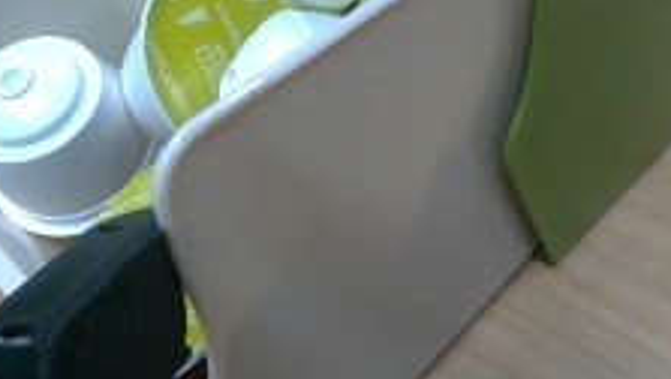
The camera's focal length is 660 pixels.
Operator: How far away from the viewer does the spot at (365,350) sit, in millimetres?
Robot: I'd say 144 millimetres.
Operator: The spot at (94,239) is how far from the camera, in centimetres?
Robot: 8.1 centimetres from the camera.
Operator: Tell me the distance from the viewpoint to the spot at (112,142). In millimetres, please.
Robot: 170 millimetres.
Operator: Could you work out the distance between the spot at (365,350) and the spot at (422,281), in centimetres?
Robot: ~2.1 centimetres
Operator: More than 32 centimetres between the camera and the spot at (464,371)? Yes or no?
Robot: No.
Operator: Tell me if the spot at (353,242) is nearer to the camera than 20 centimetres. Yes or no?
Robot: Yes.
